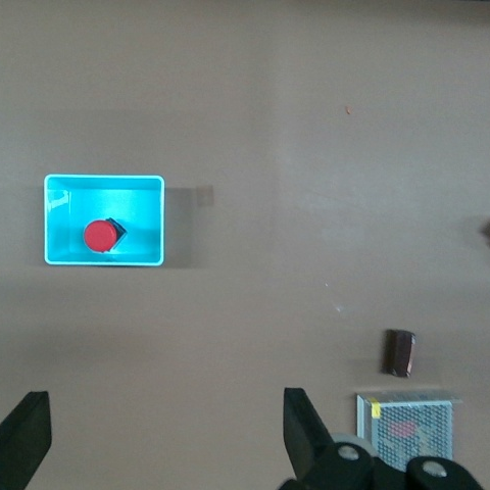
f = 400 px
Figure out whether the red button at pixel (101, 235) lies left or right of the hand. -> left
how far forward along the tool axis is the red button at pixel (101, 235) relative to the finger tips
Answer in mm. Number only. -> 309
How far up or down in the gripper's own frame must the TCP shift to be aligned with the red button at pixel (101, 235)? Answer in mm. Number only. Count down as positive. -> -52
